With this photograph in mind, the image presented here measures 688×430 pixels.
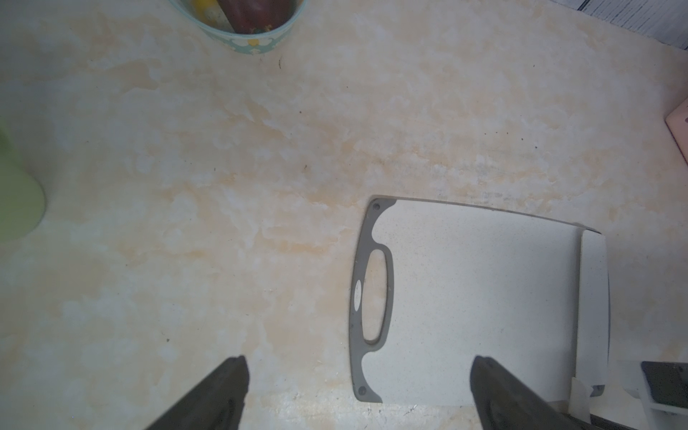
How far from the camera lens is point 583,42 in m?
0.345

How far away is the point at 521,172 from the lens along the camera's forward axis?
30.4 centimetres

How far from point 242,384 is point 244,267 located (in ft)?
0.494

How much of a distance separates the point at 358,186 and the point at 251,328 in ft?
0.546

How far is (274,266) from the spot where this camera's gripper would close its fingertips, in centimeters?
15.6

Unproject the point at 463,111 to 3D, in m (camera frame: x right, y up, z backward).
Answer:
(0.138, 0.126, -0.293)

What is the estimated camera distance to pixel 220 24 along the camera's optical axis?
22.3cm

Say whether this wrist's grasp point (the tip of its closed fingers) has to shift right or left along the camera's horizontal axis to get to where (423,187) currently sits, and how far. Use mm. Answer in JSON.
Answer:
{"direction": "right", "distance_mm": 83}

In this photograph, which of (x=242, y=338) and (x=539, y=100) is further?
(x=539, y=100)

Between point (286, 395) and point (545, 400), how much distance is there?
30.2 centimetres

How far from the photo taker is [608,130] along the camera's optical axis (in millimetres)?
342

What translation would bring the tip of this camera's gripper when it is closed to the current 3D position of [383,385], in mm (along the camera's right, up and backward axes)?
(34, -105, -150)

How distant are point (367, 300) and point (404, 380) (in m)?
0.087

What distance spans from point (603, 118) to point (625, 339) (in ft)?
0.938

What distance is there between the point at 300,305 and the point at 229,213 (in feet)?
0.351

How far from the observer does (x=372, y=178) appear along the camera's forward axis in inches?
10.27

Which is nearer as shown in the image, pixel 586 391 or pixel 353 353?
pixel 353 353

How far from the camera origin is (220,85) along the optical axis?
23.4 cm

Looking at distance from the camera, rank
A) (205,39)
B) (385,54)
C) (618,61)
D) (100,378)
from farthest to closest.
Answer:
(618,61) → (385,54) → (205,39) → (100,378)

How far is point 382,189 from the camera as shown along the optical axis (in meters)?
0.262

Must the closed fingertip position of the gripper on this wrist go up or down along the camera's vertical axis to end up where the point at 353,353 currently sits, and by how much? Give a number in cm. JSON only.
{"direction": "down", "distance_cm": 7.2}

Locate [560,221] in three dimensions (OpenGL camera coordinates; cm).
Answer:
(27.2, 0.2, -31.0)

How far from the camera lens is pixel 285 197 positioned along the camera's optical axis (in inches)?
9.43

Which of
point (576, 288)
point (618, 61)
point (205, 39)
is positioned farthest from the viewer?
point (618, 61)

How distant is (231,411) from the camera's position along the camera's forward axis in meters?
0.082

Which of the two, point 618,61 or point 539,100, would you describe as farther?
point 618,61

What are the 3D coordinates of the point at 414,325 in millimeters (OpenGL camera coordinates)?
(69, -103, -258)
